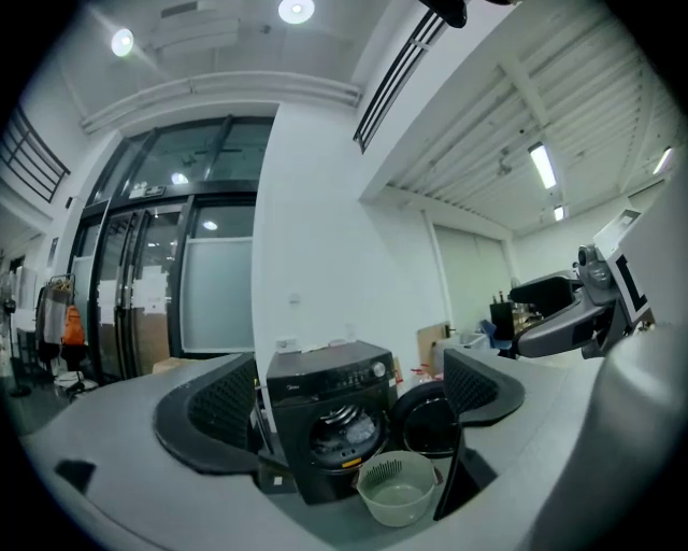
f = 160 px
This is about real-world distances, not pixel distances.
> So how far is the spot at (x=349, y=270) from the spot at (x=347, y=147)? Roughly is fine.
roughly 6 feet
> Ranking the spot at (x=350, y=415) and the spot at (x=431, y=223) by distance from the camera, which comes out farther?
The spot at (x=431, y=223) is farther.
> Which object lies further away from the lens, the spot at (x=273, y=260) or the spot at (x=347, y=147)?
The farther one is the spot at (x=347, y=147).
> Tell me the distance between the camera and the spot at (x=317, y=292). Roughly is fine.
Estimated at 5 feet.
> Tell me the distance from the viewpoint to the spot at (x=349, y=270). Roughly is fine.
Somewhere near 5 feet.
